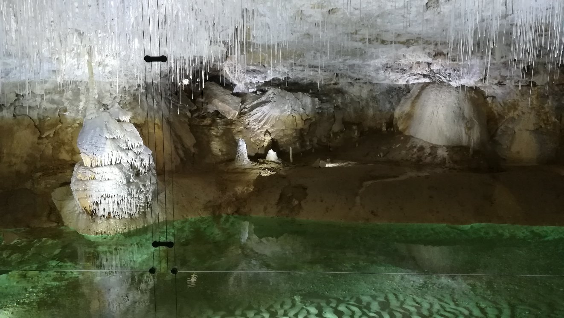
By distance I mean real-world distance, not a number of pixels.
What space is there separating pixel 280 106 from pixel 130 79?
4.17m

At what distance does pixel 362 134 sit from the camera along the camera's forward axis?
38.3ft

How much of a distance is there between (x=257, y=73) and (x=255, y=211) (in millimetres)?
5127

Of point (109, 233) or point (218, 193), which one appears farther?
point (218, 193)

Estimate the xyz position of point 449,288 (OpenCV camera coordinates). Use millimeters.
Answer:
(1903, 1472, 4598)

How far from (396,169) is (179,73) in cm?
617

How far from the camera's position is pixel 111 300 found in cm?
427

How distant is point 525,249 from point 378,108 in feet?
21.8

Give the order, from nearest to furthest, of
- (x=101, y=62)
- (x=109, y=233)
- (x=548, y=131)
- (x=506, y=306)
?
(x=506, y=306)
(x=109, y=233)
(x=101, y=62)
(x=548, y=131)

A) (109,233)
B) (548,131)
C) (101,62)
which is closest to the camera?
(109,233)

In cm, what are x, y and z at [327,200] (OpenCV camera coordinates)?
(85, 79, 767)

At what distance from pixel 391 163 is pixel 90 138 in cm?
637

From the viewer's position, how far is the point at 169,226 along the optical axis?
22.6 ft

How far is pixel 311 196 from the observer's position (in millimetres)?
7801

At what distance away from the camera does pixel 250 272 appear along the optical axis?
4930 millimetres

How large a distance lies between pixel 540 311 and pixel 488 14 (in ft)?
15.1

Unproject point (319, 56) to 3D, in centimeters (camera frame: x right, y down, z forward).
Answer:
(82, -223, 880)

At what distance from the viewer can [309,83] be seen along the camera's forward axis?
11938mm

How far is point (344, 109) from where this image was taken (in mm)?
11922

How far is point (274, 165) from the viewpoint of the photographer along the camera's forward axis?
384 inches

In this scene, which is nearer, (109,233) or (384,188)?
(109,233)

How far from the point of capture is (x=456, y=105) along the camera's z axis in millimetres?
9680

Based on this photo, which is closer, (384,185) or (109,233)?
(109,233)
